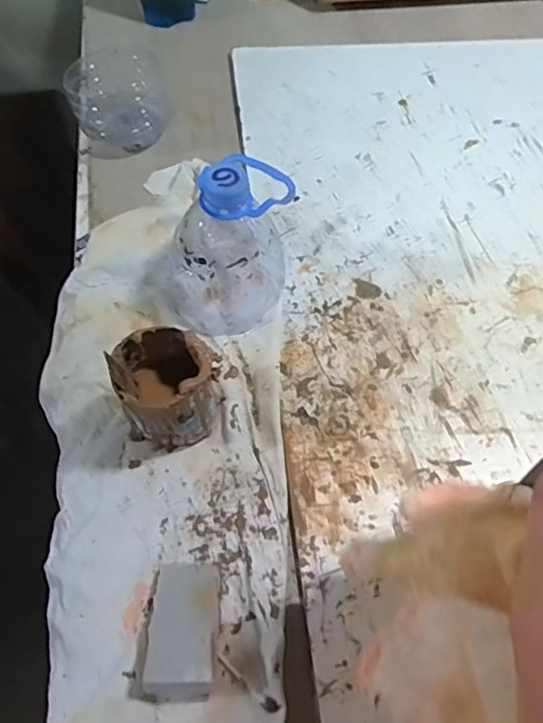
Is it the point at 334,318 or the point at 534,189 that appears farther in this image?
the point at 534,189

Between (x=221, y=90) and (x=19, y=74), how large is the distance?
76.3 centimetres

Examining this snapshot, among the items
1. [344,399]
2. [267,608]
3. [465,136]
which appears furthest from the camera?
[465,136]

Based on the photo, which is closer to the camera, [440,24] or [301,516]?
[301,516]

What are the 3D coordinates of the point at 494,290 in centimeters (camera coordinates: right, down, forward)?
(20.3, -6.5, 51.0)

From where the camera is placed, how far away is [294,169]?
59.4 centimetres

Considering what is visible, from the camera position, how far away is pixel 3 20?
1123mm

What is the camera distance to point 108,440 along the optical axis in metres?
0.418

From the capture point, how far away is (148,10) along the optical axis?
759 millimetres

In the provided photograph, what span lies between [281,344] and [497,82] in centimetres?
49.6

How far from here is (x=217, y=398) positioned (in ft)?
1.419

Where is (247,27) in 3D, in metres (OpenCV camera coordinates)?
(-0.034, -0.468, 0.783)

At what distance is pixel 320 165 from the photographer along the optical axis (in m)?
0.601

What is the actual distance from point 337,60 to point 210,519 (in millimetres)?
608

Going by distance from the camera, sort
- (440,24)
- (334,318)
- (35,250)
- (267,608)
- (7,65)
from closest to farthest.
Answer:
(267,608), (334,318), (440,24), (7,65), (35,250)

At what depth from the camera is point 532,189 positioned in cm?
59.4

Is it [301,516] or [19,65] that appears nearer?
[301,516]

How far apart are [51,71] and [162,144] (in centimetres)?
82.4

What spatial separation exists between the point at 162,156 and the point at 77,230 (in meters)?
0.131

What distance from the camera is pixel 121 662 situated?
13.05 inches

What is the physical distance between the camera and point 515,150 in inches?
24.81

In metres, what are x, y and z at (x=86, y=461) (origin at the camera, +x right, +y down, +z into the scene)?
(-0.136, 0.073, 0.409)

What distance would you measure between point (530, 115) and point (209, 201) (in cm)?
47.8
